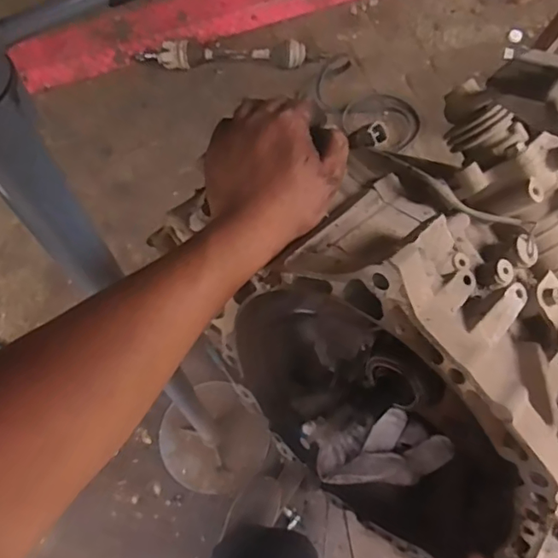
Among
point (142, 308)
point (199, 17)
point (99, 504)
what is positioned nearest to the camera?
point (142, 308)

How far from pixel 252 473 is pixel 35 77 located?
1.460 m

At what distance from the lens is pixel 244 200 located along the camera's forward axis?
0.403 meters

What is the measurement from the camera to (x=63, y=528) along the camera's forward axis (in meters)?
1.279

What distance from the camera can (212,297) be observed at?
0.364m

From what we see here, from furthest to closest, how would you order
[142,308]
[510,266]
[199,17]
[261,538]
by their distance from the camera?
[199,17] → [261,538] → [510,266] → [142,308]

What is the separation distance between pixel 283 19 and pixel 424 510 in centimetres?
183.2

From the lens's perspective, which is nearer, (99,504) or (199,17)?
(99,504)

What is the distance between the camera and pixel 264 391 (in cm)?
57.9

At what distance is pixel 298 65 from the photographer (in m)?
1.815

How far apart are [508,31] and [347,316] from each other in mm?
1742

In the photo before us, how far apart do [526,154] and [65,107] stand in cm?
173.7

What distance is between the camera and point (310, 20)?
6.304 ft

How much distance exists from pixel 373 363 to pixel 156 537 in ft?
3.435

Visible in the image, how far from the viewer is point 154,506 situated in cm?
131.0

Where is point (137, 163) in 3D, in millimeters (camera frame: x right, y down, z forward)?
(-451, -367, 1731)

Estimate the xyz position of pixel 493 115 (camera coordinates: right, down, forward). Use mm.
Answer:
(176, -133, 437)

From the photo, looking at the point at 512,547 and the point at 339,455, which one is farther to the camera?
the point at 339,455

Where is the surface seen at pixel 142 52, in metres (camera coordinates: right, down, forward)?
(-0.459, -0.762, 1.848)

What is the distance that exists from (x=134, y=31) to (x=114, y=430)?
189.5cm

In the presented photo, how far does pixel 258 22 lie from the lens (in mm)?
1919

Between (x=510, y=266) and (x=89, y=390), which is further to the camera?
(x=510, y=266)

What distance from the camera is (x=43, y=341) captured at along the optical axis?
0.309m
